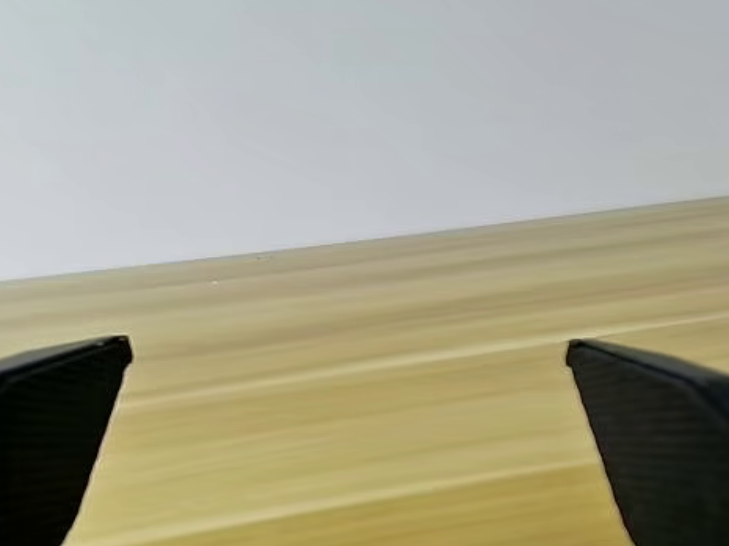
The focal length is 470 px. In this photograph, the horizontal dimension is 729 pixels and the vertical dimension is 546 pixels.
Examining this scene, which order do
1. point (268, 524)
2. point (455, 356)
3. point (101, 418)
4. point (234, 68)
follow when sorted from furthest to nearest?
point (234, 68) > point (455, 356) > point (268, 524) > point (101, 418)

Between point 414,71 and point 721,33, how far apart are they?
404 millimetres

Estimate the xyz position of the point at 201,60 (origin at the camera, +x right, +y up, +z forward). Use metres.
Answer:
(-0.176, 0.228, 0.514)

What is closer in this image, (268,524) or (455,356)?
(268,524)

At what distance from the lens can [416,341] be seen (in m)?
0.339

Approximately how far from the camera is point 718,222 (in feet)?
1.898

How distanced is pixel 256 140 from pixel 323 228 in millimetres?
129

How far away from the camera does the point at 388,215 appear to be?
605 millimetres

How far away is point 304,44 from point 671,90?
473 mm

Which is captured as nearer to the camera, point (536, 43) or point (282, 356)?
point (282, 356)

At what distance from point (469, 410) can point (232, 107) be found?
430 mm

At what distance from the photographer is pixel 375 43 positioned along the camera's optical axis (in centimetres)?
55.0

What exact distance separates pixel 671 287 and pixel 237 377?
356 mm

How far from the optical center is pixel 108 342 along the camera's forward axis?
3.47 inches

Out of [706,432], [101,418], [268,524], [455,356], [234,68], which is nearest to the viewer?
[706,432]

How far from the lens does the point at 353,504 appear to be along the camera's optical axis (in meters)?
0.190

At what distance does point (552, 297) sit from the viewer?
0.401 m

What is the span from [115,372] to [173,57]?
510 millimetres

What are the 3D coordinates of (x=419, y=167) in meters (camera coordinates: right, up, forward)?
(0.067, 0.130, 0.598)

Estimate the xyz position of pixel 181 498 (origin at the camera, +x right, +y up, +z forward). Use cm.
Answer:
(-8.1, -9.9, 20.0)

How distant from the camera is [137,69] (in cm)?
50.2

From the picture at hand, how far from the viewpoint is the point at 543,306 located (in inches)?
15.09

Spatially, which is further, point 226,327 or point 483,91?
point 483,91
